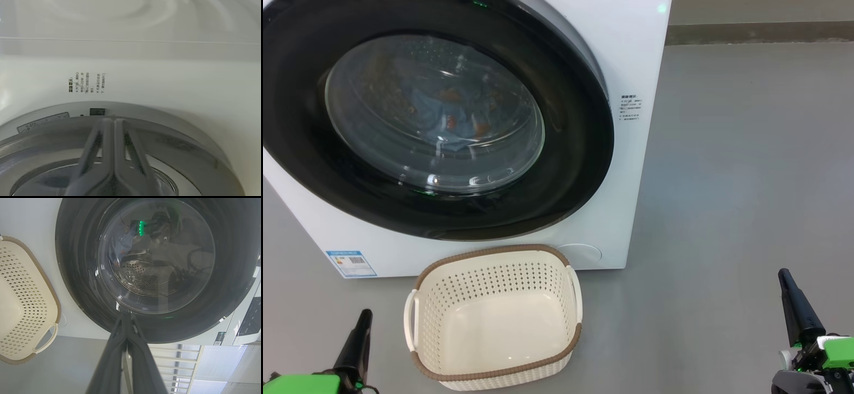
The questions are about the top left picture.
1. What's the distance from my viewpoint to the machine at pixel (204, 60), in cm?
36.2
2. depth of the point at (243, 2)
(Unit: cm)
53.5
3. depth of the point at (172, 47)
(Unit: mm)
379
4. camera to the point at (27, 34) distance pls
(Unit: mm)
377
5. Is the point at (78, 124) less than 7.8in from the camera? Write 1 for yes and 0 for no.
0
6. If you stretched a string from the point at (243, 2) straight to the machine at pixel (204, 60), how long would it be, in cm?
23.9
